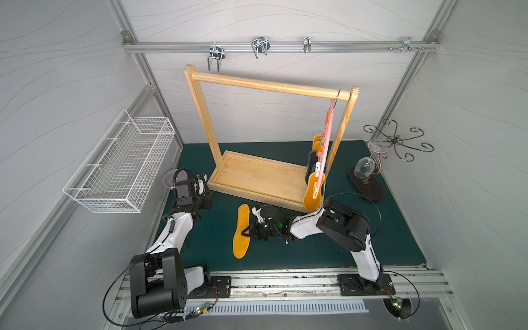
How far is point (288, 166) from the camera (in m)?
1.09
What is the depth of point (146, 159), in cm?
63.7
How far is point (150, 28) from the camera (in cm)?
79.3
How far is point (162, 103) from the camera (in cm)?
101.8
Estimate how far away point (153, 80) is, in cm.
93.3
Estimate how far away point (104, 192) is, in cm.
64.6
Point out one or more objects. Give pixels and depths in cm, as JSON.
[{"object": "aluminium top rail", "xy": [396, 46], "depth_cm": 81.3}, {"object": "wine glass", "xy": [365, 168], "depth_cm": 87.0}, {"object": "metal glass holder stand", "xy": [373, 185], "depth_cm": 103.6}, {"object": "white wire basket", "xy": [120, 171], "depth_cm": 70.3}]
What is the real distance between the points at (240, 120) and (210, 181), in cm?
38.8
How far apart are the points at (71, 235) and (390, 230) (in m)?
1.17
